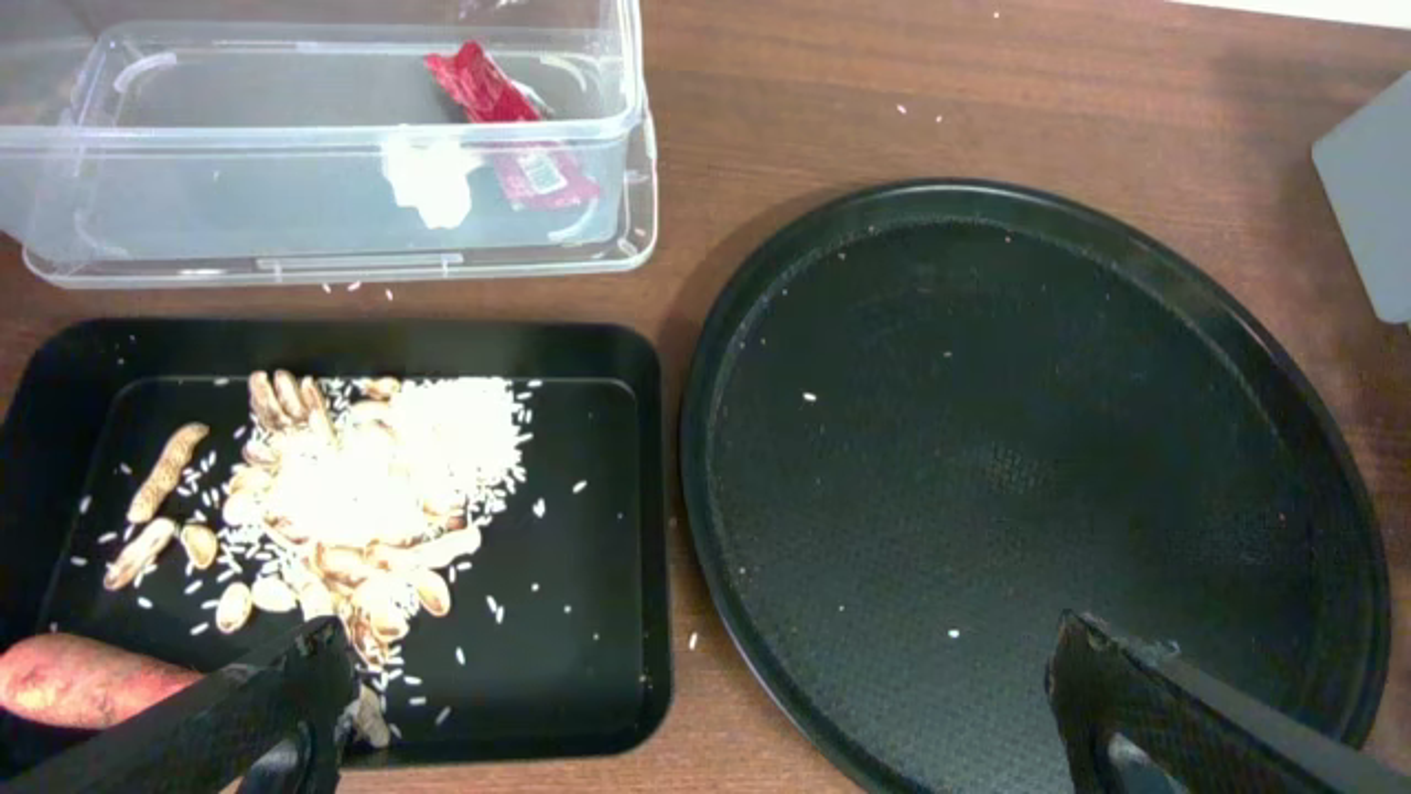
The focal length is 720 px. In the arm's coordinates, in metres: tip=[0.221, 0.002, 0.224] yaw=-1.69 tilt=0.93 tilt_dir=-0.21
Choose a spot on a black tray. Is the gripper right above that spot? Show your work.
Black tray: pixel (556, 693)
Spot straight below the gripper: (644, 723)
Gap right in the image ~ -0.037 m
Gap up in the image ~ 0.013 m
Image right, in the arm's axes = (cos(yaw), sin(yaw)) = (cos(-1.69), sin(-1.69)) = (-0.119, -0.993)
Image up, in the arm's axes = (-sin(yaw), cos(yaw)) = (0.993, -0.119)
Move = gap right * image right + gap up * image up = -0.037 * (-0.119, -0.993) + 0.013 * (0.993, -0.119) = (0.017, 0.035) m
New position = tip + move = (0.221, 0.002) + (0.017, 0.035) = (0.238, 0.037) m
Distance to move = sqrt(0.017**2 + 0.035**2) = 0.039 m
Lined up (within 0.02 m)? 0.039 >= 0.02, so no
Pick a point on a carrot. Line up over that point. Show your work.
Carrot: pixel (76, 684)
Spot straight below the gripper: (644, 723)
Gap right in the image ~ -0.208 m
Gap up in the image ~ 0.010 m
Image right, in the arm's axes = (cos(yaw), sin(yaw)) = (cos(-1.69), sin(-1.69)) = (-0.119, -0.993)
Image up, in the arm's axes = (-sin(yaw), cos(yaw)) = (0.993, -0.119)
Move = gap right * image right + gap up * image up = -0.208 * (-0.119, -0.993) + 0.010 * (0.993, -0.119) = (0.035, 0.205) m
New position = tip + move = (0.221, 0.002) + (0.035, 0.205) = (0.256, 0.207) m
Distance to move = sqrt(0.035**2 + 0.205**2) = 0.208 m
Lined up before moving (within 0.02 m)? 0.208 >= 0.02, so no
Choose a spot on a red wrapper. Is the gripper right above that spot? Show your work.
Red wrapper: pixel (545, 184)
Spot straight below the gripper: (644, 723)
Gap right in the image ~ -0.059 m
Gap up in the image ~ 0.236 m
Image right, in the arm's axes = (cos(yaw), sin(yaw)) = (cos(-1.69), sin(-1.69)) = (-0.119, -0.993)
Image up, in the arm's axes = (-sin(yaw), cos(yaw)) = (0.993, -0.119)
Move = gap right * image right + gap up * image up = -0.059 * (-0.119, -0.993) + 0.236 * (0.993, -0.119) = (0.241, 0.031) m
New position = tip + move = (0.221, 0.002) + (0.241, 0.031) = (0.462, 0.033) m
Distance to move = sqrt(0.241**2 + 0.031**2) = 0.243 m
Lined up (within 0.02 m)? 0.243 >= 0.02, so no
